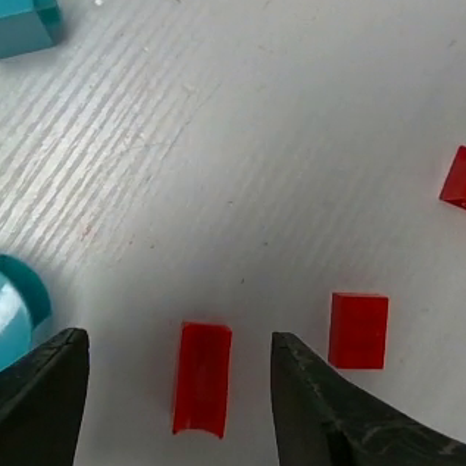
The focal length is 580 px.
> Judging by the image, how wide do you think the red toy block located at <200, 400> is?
~1.6 centimetres
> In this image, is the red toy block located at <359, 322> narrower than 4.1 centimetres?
Yes
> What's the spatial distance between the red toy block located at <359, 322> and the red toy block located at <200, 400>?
~5.7 centimetres
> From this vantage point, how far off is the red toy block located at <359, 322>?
~18.7 centimetres
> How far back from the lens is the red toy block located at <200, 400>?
~18.0 centimetres
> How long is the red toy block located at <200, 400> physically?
~3.3 centimetres
